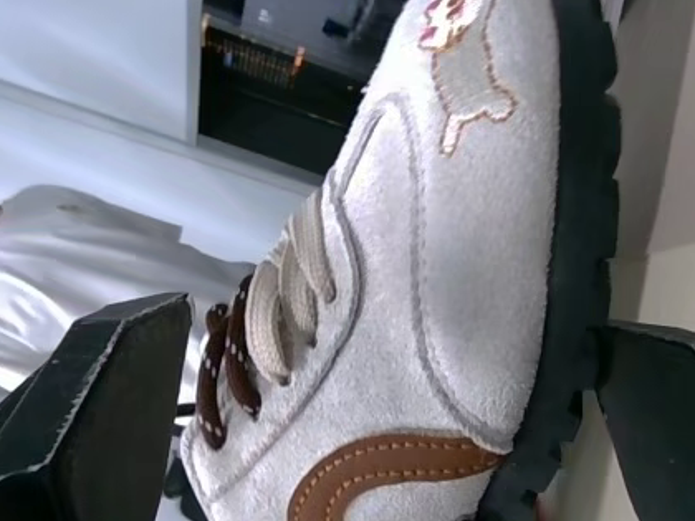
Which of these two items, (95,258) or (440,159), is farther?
(95,258)

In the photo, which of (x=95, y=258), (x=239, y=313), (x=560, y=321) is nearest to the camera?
(x=560, y=321)

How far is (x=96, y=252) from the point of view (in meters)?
1.056

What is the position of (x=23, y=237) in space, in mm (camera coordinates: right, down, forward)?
(-525, -38, 1056)

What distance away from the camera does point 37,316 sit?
1022 millimetres

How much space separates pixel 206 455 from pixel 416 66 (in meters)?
0.089

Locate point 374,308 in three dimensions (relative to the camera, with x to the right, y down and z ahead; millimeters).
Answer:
(5, 8, 113)

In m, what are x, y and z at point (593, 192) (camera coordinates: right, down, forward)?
(0.039, -0.011, 0.104)

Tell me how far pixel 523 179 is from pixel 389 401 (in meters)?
0.042

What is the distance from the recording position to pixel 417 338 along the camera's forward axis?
4.23 inches

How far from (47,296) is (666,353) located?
1.067 m

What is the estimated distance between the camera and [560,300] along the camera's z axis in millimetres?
102

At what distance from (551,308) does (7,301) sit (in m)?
1.085

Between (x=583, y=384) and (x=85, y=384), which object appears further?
(x=583, y=384)

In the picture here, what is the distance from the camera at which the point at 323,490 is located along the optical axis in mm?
118

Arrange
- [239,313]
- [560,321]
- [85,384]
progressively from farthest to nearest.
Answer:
1. [239,313]
2. [560,321]
3. [85,384]

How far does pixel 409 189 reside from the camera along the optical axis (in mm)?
113

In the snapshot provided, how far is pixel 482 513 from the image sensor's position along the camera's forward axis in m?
0.111

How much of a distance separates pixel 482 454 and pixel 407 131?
0.057 metres

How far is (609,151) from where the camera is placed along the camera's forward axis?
10.7cm

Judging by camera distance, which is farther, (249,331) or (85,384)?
(249,331)

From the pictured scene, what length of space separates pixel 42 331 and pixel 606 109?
1062 millimetres

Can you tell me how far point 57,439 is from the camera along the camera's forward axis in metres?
0.059
